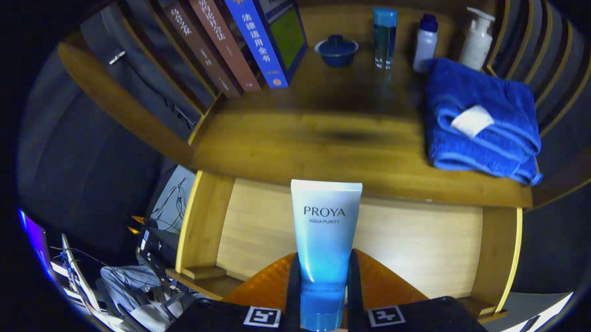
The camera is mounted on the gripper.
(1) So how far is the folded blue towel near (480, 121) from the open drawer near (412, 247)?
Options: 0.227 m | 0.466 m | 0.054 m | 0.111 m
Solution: 0.227 m
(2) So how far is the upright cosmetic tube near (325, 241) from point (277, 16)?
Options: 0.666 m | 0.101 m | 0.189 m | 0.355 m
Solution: 0.355 m
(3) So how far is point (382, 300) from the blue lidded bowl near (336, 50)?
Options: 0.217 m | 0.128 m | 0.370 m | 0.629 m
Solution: 0.370 m
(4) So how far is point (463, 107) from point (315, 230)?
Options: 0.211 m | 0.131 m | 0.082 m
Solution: 0.211 m
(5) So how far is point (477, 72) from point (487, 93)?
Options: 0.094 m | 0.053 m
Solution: 0.053 m
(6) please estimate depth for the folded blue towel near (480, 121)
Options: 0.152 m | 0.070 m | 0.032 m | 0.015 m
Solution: 0.152 m
